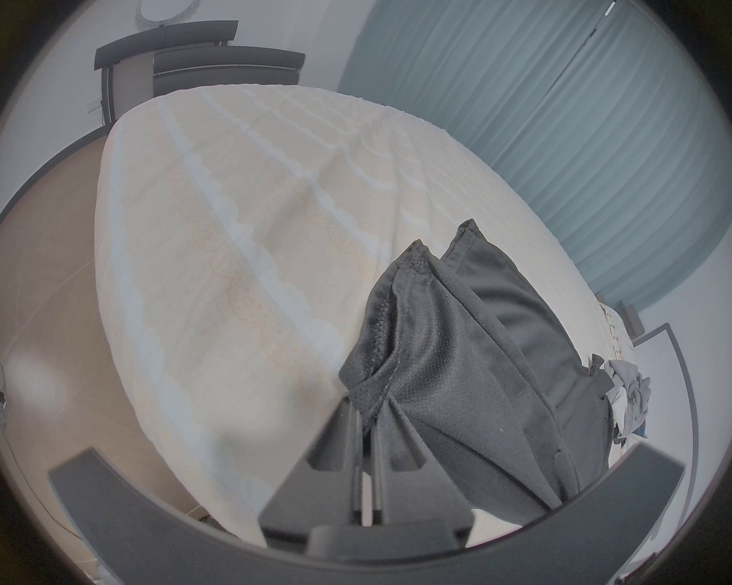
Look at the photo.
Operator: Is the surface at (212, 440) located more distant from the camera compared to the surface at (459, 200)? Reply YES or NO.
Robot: NO
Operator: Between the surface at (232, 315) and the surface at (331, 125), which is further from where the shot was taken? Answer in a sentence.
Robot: Of the surface at (331, 125) and the surface at (232, 315), the more distant from the viewpoint is the surface at (331, 125).
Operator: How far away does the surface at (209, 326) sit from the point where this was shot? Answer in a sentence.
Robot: The surface at (209, 326) is at a depth of 8.1 cm.
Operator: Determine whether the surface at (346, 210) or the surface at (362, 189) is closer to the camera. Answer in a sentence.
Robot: Of the surface at (346, 210) and the surface at (362, 189), the shallower in depth is the surface at (346, 210).
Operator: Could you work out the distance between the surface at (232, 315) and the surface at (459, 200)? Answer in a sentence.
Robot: The surface at (232, 315) and the surface at (459, 200) sit about 33.7 cm from each other.
